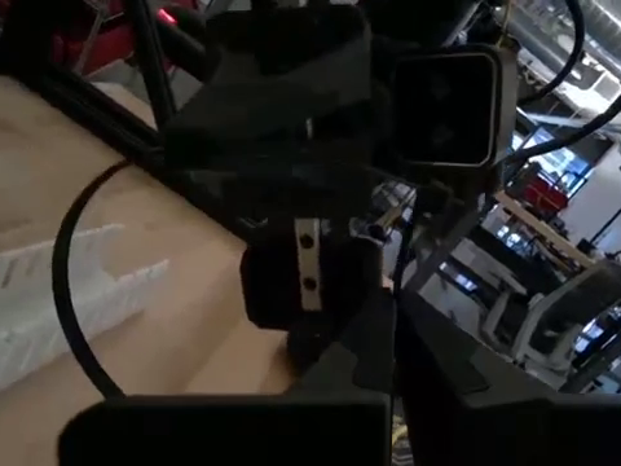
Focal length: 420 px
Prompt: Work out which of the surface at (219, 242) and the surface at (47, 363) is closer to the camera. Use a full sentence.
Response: Of the two, the surface at (219, 242) and the surface at (47, 363), the one nearest the camera is the surface at (47, 363).

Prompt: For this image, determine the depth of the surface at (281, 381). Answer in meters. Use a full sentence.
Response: The surface at (281, 381) appears at a camera distance of 0.357 meters.

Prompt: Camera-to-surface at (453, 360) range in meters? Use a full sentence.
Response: From the look of it, the surface at (453, 360) is 0.066 meters from the camera.

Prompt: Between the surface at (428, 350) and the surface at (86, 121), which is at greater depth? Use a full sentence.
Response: Of the surface at (428, 350) and the surface at (86, 121), the camera is farther from the surface at (86, 121).

